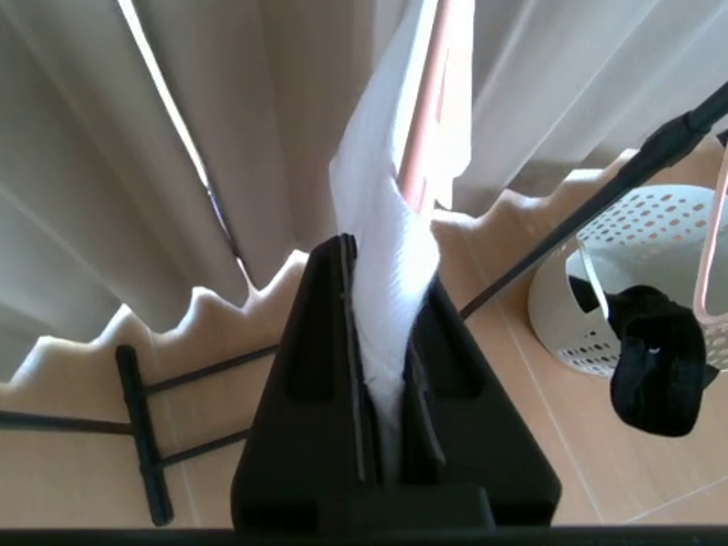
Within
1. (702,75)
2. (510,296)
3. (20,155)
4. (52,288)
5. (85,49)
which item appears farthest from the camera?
(510,296)

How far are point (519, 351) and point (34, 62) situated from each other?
3.636 ft

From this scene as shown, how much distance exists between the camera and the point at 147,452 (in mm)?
1057

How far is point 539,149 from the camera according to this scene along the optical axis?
107.6 centimetres

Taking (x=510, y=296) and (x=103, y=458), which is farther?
(x=510, y=296)

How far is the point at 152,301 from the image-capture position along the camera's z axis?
39.48 inches

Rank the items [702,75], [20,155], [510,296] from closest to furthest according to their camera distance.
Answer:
[20,155], [702,75], [510,296]

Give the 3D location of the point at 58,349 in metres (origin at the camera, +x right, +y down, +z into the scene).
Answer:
(-0.731, 0.184, 1.133)

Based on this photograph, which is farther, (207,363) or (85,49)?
(207,363)

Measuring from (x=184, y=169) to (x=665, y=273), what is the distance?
1.107 metres

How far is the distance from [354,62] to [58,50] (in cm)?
31.0

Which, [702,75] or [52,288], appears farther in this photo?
[702,75]

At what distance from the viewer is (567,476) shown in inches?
44.83

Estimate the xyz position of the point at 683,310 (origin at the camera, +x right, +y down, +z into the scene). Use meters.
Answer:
(0.542, 0.064, 0.882)

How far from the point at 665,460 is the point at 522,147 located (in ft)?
2.567

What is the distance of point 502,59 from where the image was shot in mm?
750

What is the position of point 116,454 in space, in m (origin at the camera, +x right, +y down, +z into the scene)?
(-0.558, 0.409, 1.074)

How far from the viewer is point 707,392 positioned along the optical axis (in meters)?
1.229

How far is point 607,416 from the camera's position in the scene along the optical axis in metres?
1.190

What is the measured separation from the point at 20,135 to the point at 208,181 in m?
0.238

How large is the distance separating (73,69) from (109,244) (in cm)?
35.2

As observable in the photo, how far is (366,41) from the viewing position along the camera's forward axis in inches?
21.86

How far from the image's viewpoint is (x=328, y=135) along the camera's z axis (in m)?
0.720
